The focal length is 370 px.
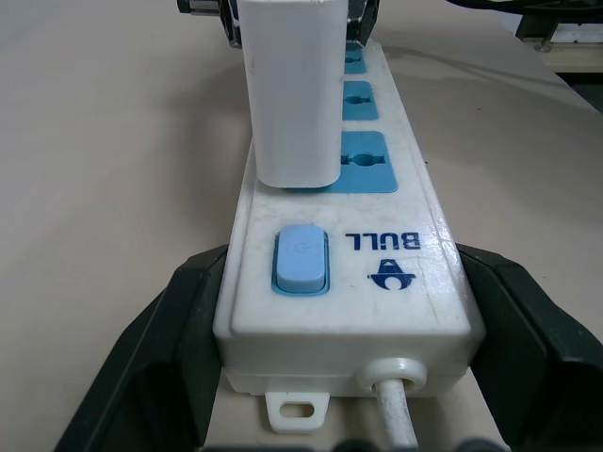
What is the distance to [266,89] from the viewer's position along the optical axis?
0.082 meters

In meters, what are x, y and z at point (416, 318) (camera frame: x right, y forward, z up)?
(0.023, 0.075, -0.019)

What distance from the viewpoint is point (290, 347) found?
7.6 cm

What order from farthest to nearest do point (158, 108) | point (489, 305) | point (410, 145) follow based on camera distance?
point (158, 108) → point (410, 145) → point (489, 305)

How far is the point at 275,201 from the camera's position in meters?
0.098

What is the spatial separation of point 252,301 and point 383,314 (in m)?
0.027

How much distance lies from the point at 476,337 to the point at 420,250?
0.023 metres

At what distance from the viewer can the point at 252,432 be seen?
91mm

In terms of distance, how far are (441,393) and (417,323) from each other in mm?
28

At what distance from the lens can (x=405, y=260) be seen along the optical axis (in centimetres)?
8.6

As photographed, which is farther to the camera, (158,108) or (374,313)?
(158,108)

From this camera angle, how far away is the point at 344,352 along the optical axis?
77 millimetres

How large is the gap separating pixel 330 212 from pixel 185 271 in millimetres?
38

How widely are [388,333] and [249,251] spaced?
3.6 cm

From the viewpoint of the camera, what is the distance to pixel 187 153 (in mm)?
162

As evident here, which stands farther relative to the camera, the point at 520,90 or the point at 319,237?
the point at 520,90

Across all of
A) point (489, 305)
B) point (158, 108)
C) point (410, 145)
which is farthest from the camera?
point (158, 108)

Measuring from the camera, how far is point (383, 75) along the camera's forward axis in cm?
16.1

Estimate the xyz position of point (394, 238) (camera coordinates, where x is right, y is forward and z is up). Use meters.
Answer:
(0.022, 0.090, -0.003)

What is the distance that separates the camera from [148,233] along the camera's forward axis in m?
0.129

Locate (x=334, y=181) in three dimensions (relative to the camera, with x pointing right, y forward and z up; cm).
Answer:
(0.9, 10.0, 1.2)

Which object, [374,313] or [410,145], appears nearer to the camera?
[374,313]
